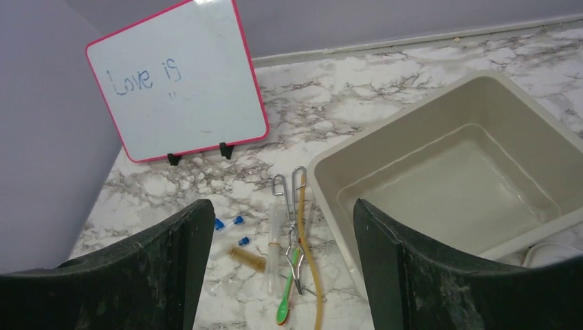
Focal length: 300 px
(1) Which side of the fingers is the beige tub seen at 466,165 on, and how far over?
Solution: From here, 288 millimetres to the right.
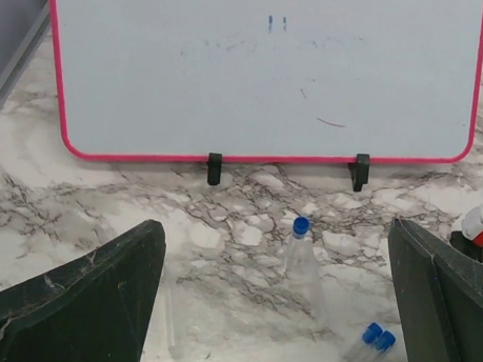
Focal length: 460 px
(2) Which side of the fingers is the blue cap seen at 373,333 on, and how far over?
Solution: From here, 72 millimetres to the right.
